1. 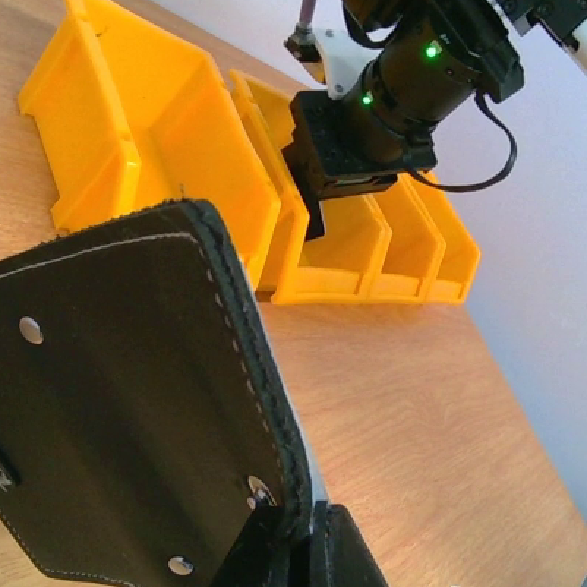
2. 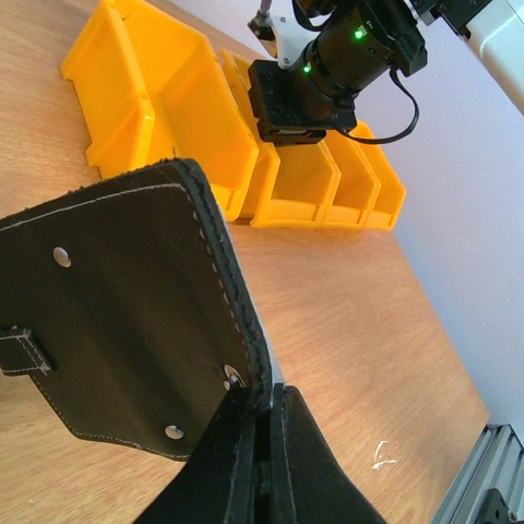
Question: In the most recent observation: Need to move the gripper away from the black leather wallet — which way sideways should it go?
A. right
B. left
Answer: A

